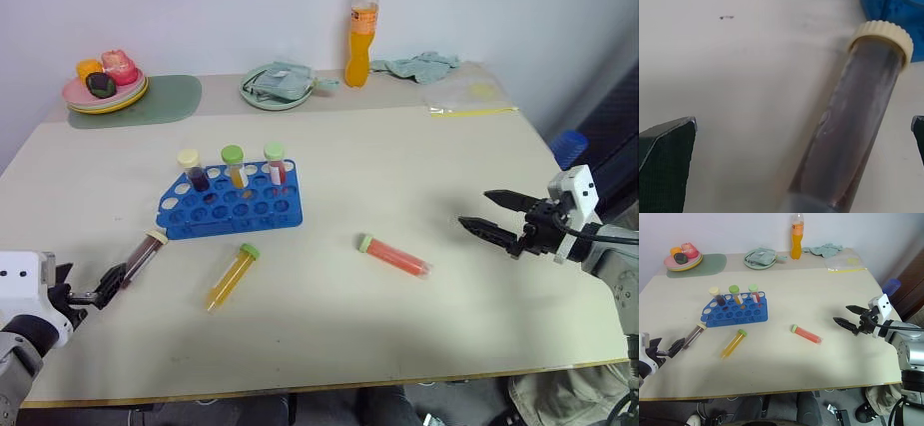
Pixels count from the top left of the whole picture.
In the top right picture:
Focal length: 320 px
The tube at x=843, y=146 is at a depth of 137 mm.
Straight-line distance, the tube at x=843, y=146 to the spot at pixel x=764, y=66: 74 mm.
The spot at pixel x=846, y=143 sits 137 mm from the camera.
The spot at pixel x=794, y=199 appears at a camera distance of 130 mm.
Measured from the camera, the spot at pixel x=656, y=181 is 72 mm away.
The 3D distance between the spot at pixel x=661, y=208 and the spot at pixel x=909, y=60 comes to 137 mm.
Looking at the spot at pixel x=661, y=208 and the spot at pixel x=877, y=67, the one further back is the spot at pixel x=877, y=67.
